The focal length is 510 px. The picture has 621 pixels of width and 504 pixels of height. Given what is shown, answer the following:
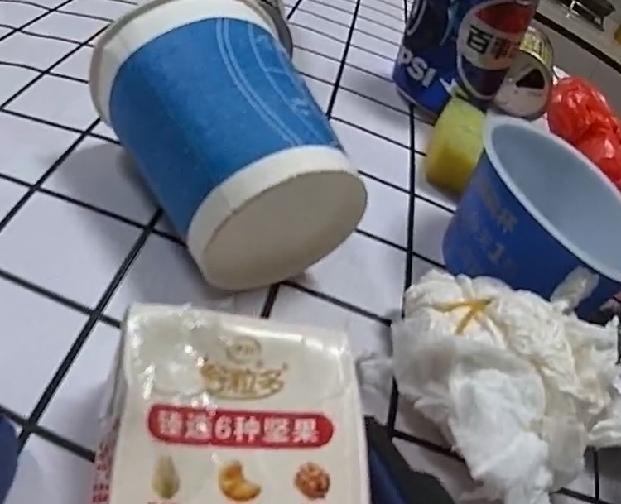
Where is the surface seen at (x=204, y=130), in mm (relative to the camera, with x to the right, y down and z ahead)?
(-27, -32, 129)

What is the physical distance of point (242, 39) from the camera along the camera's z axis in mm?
144

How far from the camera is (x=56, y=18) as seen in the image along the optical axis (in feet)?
0.830

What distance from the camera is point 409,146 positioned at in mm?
253

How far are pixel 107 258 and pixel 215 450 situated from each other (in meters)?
0.083

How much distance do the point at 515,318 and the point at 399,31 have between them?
32.1 centimetres

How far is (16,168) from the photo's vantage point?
0.529 feet

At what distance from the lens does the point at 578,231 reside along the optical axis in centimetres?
20.6

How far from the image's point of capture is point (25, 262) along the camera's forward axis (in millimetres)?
136

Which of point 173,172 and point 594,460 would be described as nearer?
point 173,172

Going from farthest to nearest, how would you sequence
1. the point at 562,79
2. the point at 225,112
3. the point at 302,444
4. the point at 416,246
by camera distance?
the point at 562,79
the point at 416,246
the point at 225,112
the point at 302,444

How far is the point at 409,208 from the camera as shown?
21.5cm

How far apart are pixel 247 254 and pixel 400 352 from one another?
50mm

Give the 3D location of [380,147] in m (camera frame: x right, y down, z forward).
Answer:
(0.035, -0.050, 0.241)

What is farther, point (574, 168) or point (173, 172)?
point (574, 168)

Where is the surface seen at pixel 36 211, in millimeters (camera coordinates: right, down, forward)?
(-90, -15, 150)

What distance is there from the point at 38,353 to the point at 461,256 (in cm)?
14.7

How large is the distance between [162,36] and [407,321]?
0.110 meters

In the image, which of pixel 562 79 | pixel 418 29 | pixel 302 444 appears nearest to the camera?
pixel 302 444

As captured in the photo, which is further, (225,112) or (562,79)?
(562,79)

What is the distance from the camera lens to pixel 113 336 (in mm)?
130

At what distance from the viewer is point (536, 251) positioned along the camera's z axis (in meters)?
0.153

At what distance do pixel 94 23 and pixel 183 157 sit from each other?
0.189 metres
